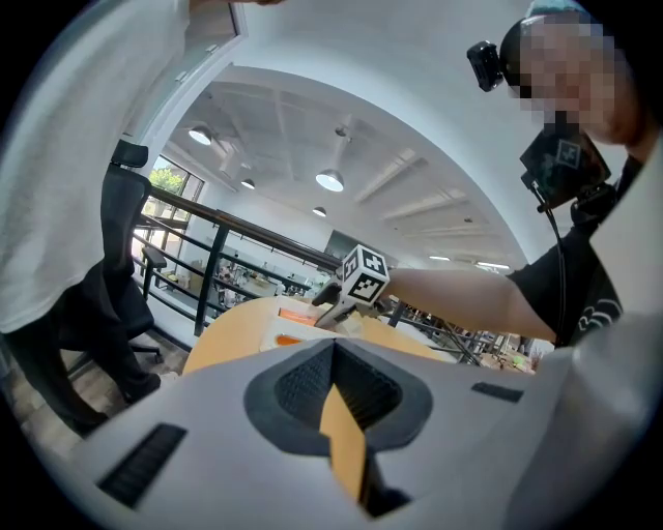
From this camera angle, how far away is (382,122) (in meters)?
0.763

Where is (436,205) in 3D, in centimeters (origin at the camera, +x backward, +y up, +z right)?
(-310.8, 135.3, 244.4)

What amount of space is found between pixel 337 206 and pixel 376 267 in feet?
17.094

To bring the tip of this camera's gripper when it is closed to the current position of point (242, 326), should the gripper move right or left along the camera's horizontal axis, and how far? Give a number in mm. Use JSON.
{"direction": "left", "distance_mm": 200}

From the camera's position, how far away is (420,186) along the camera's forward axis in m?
3.065

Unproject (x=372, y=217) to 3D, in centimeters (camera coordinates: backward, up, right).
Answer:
(-526.3, 160.8, 144.4)

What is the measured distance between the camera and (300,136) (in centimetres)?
270.0

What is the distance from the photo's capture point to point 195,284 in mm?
4138

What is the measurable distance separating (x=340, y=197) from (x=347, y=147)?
2.302 m

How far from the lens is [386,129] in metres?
0.807

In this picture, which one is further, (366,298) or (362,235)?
(362,235)

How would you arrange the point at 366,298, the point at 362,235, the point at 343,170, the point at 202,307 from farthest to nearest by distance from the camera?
the point at 362,235 > the point at 343,170 > the point at 202,307 > the point at 366,298

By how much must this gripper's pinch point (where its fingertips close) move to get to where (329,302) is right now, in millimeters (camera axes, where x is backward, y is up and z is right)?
(-302, -52, -11)

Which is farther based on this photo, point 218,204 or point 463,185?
point 218,204

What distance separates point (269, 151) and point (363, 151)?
2544 mm

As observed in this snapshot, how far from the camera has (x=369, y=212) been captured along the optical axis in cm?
520.4

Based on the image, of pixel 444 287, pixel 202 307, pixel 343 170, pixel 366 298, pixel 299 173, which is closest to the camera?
pixel 444 287

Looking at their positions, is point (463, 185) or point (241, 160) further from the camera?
point (241, 160)

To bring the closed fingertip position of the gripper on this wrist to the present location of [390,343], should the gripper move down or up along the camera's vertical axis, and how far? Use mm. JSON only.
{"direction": "down", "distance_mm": 251}

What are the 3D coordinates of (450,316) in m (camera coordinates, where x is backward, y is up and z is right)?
(-0.220, -0.089, 0.201)

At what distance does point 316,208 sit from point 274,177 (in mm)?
2012

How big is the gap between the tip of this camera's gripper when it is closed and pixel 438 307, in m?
0.219

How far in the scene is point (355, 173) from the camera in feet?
11.847

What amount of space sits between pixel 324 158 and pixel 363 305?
3957 mm

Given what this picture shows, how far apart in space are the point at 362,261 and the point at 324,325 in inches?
6.56

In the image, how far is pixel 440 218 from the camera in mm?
3595

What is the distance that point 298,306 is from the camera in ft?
1.246
